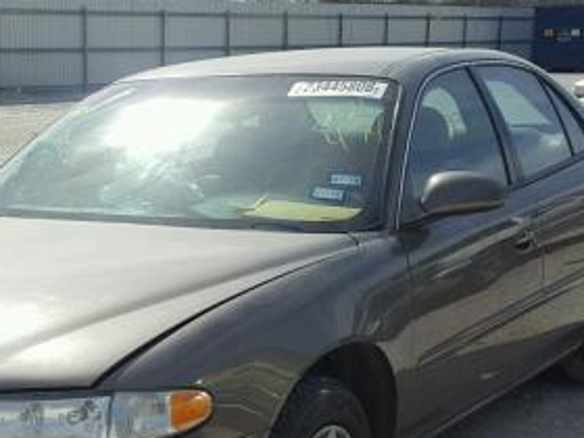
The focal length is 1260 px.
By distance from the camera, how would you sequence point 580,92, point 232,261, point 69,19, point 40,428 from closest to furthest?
point 40,428, point 232,261, point 580,92, point 69,19

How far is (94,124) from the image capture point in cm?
464

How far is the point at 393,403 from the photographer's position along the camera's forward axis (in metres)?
3.87

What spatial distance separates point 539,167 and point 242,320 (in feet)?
7.57

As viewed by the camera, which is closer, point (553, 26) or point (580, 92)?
point (580, 92)

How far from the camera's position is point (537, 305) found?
494cm

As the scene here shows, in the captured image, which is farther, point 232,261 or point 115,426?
point 232,261

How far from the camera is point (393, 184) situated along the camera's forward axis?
4.06 metres

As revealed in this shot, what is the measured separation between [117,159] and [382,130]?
36.1 inches

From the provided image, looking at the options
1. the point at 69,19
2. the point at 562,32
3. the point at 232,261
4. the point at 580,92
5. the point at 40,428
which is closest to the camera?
the point at 40,428

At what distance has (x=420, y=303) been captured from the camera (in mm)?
3970

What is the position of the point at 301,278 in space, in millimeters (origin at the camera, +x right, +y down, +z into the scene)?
(25, 165, 3494)

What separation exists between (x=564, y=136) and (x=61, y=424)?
11.0 ft

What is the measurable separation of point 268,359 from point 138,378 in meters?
0.43

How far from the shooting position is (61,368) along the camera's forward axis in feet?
9.49

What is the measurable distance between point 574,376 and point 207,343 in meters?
3.33

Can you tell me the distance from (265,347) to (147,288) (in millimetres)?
353

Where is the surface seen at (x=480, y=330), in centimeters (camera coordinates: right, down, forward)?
(66, 39, 443)

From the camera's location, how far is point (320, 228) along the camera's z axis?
3.89 meters

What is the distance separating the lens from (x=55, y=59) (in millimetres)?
34911

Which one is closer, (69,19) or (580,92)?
(580,92)

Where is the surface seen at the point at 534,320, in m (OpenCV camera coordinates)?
(0.93, 0.39, 4.93)

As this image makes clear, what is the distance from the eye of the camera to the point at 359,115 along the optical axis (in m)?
4.27
